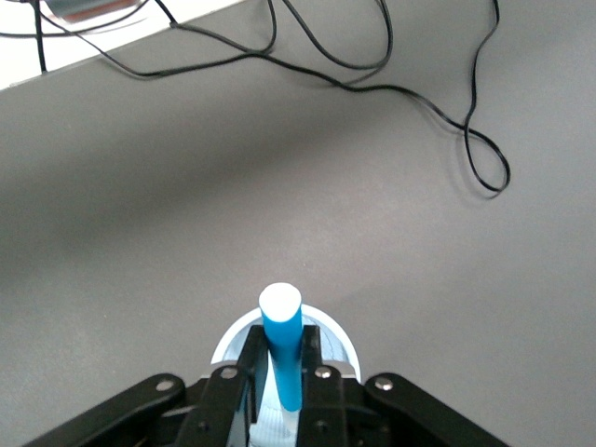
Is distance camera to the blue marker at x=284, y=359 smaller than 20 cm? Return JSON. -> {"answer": true}
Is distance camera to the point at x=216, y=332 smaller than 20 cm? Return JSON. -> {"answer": false}
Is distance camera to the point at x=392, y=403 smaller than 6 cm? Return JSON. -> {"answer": false}
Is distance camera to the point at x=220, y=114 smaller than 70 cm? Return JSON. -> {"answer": true}
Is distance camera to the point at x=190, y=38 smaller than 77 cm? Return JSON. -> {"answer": true}
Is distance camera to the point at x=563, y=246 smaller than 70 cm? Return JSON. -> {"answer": true}
